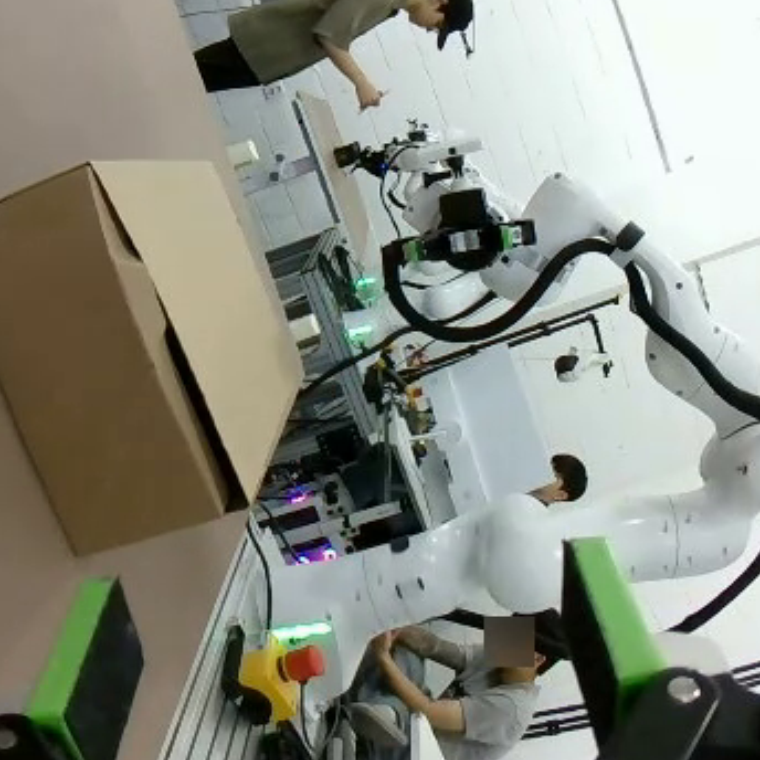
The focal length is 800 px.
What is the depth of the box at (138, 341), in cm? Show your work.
Actual size ≈ 17.5 cm
Endpoints: (73, 168), (205, 518)
Apparent size = √((205 − 73)² + (518 − 168)²) = 374 px
Depth = focal length × actual size / apparent size = 800 × 17.5 / 374 = 37.4 cm
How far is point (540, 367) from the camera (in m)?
3.404
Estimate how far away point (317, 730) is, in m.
0.999
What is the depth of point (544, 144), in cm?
405.0
